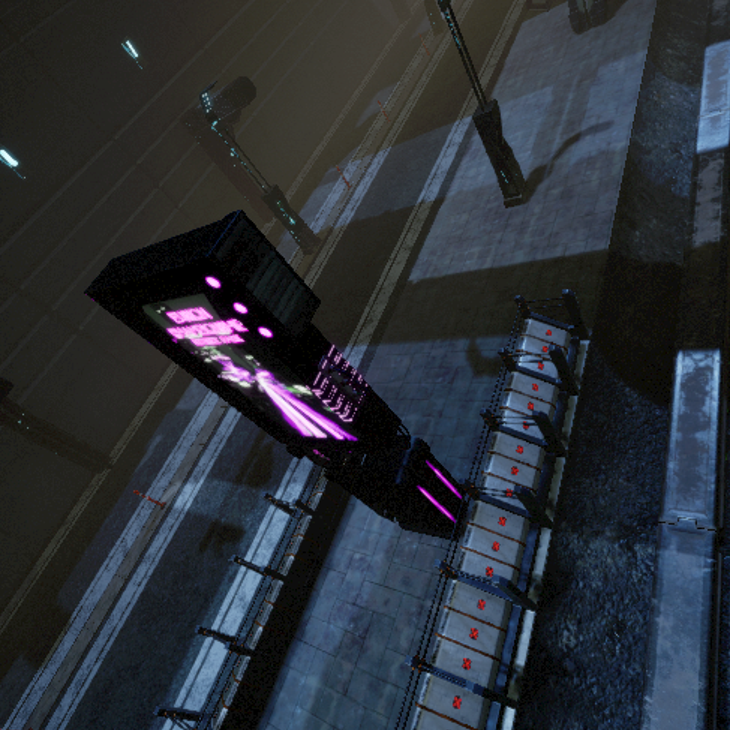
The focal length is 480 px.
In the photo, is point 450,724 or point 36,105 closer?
point 450,724

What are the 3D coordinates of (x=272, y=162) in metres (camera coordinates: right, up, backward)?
(-4.15, 9.06, -22.24)

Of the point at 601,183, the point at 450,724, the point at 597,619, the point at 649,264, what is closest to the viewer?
the point at 450,724

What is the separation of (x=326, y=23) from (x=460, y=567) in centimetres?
2763

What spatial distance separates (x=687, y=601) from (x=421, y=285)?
28.8ft

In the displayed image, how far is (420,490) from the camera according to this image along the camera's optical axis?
654cm

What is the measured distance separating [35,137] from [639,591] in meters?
19.2

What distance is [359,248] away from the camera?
15.6 m

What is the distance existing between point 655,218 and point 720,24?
7086 millimetres

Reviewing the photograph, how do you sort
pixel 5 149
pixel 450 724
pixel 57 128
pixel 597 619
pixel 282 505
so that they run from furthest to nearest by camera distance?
pixel 57 128, pixel 5 149, pixel 282 505, pixel 597 619, pixel 450 724

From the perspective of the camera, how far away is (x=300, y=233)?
16.6 metres

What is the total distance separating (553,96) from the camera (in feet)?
48.6

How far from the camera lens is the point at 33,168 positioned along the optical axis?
1512cm

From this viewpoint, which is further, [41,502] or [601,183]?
[41,502]

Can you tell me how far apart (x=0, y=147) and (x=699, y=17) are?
21184 mm

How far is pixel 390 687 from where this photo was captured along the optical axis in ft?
22.5

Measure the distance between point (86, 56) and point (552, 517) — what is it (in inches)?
767

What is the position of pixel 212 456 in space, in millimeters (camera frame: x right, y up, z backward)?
(-4091, -2489, -12943)

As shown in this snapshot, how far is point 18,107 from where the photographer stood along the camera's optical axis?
587 inches

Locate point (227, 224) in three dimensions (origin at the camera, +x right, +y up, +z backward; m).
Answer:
(-1.06, 1.08, -3.82)

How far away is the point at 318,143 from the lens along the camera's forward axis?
24.6 meters

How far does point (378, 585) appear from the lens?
7.97 metres

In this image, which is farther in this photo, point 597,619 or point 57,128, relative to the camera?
point 57,128
